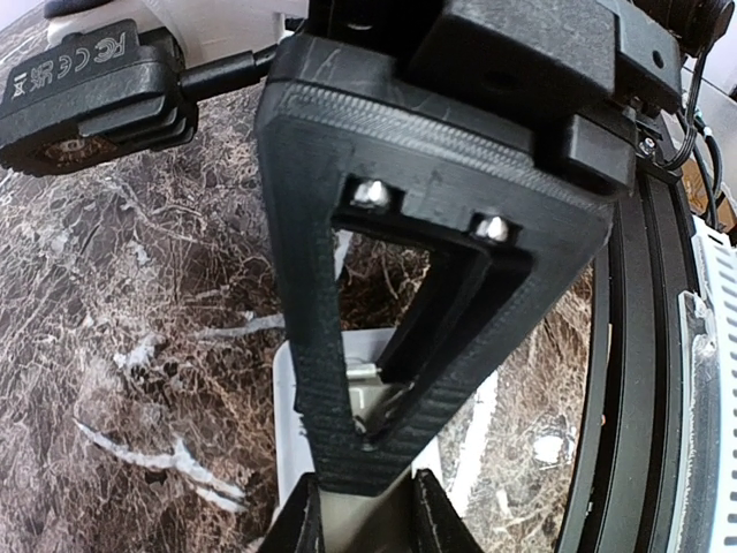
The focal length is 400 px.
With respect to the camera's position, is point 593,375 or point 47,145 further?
point 593,375

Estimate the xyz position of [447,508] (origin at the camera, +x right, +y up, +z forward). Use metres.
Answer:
(0.018, -0.047, 0.070)

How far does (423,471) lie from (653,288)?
16.4 centimetres

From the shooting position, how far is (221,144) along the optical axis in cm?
19.0

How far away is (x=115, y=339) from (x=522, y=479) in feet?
0.53

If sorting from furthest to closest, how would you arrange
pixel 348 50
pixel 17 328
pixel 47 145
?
pixel 17 328 → pixel 47 145 → pixel 348 50

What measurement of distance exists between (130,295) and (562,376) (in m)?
0.18

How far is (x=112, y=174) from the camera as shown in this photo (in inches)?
6.94

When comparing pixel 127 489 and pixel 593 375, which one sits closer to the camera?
pixel 127 489

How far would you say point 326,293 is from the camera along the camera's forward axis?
6.4 centimetres

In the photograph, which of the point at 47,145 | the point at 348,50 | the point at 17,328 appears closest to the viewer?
the point at 348,50

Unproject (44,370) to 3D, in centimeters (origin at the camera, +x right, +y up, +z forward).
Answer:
(-12.9, -3.8, 12.4)

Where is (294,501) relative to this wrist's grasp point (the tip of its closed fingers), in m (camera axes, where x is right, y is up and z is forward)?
(-0.016, 0.006, -0.017)

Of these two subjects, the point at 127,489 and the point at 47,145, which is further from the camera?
the point at 127,489

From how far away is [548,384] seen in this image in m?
0.14

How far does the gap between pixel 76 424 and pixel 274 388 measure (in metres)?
0.08

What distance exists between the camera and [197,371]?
0.432 feet

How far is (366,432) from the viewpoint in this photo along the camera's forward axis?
0.09 metres

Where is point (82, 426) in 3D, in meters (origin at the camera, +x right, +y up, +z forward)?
(-0.103, -0.056, 0.116)

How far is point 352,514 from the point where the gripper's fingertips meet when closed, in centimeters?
1.3

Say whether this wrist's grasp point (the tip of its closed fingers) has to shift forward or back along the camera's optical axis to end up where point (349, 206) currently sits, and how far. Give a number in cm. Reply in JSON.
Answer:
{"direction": "back", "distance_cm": 3.4}

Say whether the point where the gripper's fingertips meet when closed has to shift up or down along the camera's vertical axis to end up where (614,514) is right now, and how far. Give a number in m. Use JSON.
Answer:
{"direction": "down", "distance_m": 0.037}

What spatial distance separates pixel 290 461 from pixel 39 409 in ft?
0.35

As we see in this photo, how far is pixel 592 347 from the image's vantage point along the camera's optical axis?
14.6cm

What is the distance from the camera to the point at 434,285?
0.08m

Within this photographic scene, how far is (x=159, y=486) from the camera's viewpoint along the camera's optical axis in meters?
0.11
